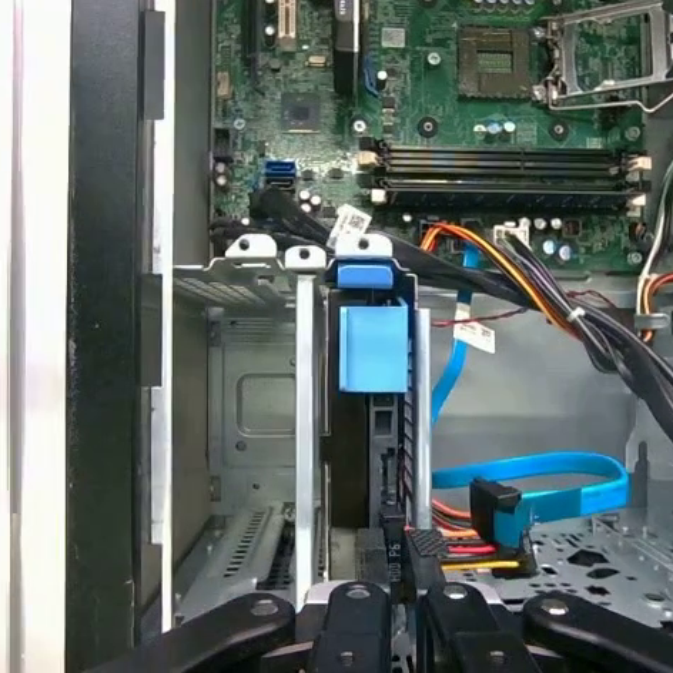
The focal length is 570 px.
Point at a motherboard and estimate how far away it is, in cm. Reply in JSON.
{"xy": [394, 103], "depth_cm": 31.4}
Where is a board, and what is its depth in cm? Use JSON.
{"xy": [415, 37], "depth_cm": 31.8}
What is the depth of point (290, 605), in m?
0.108
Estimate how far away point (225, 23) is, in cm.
31.3
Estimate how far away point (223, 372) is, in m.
0.323
